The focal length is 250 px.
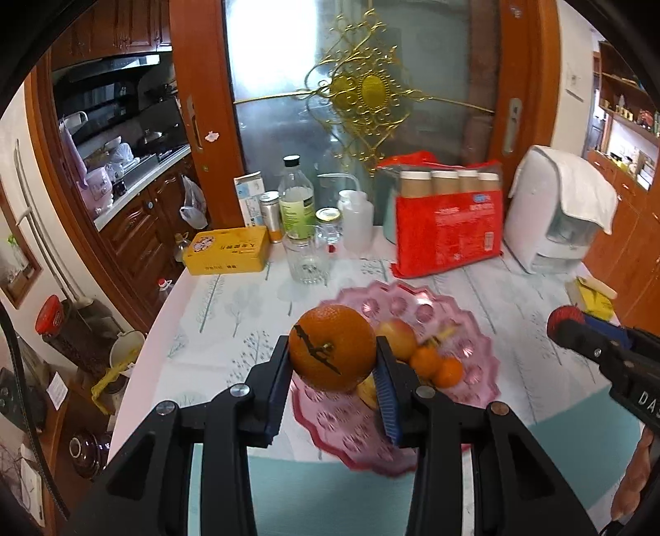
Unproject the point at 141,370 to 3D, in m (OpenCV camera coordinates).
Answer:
(-0.339, 0.166, 0.347)

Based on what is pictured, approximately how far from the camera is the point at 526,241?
0.450 metres

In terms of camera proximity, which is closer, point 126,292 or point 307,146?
point 307,146

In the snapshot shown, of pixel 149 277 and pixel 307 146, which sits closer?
pixel 307 146

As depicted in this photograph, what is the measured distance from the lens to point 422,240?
43.1cm

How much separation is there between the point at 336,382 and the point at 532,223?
0.574 m

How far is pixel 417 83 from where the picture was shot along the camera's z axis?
0.396 meters

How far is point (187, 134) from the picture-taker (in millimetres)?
478

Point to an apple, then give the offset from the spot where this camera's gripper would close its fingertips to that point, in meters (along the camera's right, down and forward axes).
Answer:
(397, 339), offset (0.089, 0.043, 0.183)

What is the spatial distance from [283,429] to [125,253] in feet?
4.117

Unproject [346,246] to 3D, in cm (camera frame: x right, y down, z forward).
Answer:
(4.0, -7.2, 54.8)

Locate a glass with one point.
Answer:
[307,260]

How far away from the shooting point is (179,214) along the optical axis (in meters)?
1.472

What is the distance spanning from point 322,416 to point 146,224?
144.5 centimetres

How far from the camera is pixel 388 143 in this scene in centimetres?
50.2

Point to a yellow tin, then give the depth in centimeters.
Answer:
(226, 250), 49.7 centimeters

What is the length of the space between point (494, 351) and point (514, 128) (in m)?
0.523

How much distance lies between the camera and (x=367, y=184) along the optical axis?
0.580 m

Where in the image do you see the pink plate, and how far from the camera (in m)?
(479, 373), 0.281 m

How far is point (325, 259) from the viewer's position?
1.676 ft
